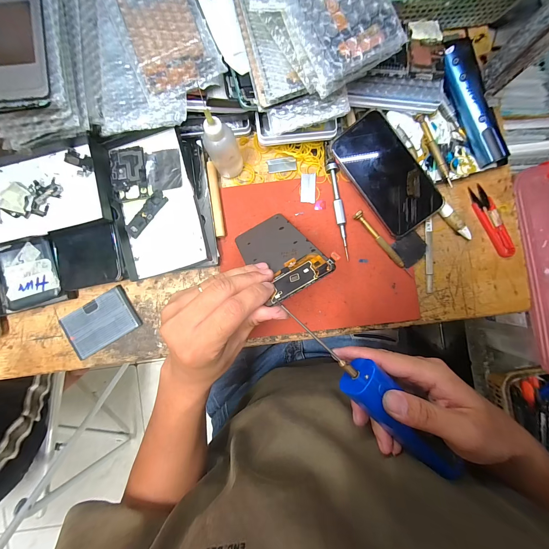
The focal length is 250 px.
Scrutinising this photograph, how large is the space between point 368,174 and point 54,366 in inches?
18.70

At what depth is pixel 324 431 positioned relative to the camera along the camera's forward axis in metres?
0.282

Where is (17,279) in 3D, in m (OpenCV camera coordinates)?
(-0.315, 0.007, 0.312)

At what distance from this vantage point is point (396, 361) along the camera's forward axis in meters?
0.228

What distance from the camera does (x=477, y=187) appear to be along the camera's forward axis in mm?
339

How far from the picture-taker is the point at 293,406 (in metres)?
0.323

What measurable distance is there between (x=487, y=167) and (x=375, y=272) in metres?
0.199

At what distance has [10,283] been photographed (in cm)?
31.2

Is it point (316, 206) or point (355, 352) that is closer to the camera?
point (355, 352)

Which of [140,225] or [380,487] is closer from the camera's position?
[380,487]

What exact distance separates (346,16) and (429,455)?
39.7cm

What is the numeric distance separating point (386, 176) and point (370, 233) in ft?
0.233

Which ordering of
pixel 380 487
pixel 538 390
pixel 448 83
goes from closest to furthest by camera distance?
pixel 380 487 → pixel 448 83 → pixel 538 390

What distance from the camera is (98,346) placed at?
13.11 inches

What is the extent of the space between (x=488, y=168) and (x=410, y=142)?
11.5 cm

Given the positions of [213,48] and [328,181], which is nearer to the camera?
[213,48]

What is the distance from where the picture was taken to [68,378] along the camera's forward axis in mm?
854

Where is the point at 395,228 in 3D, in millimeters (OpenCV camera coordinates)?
(156, -59, 327)

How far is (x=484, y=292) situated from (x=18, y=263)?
0.594m

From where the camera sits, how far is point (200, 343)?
18.9 cm

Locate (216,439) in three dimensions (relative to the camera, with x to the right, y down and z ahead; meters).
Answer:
(-0.090, 0.255, 0.392)

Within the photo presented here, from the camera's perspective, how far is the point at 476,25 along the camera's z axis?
13.13 inches

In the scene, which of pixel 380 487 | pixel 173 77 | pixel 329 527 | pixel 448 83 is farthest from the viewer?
pixel 448 83
